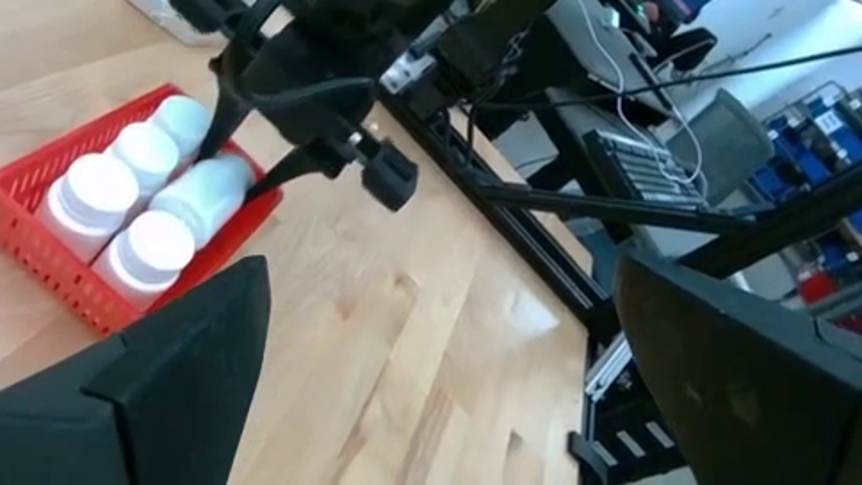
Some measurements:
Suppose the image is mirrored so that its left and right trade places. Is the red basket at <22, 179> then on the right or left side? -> right
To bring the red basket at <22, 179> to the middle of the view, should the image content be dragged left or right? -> right
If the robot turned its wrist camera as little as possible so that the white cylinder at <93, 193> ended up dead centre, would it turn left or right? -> left
